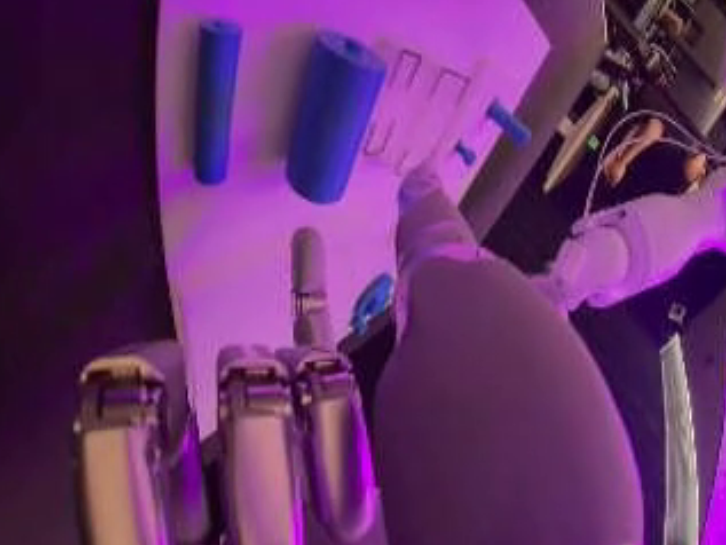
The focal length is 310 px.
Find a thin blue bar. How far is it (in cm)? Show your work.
Location: (218, 99)
Edge pixels: (205, 184), (221, 22)
Size in the image = sqrt((221 - 205)^2 + (184 - 22)^2) = 163 px
Physical size: about 4.8 cm
Depth = focal length * physical size / size in the image = 310 * 4.8 / 163 = 9.1 cm
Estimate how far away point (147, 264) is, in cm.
12.3
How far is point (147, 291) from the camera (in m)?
0.131
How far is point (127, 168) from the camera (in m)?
0.089
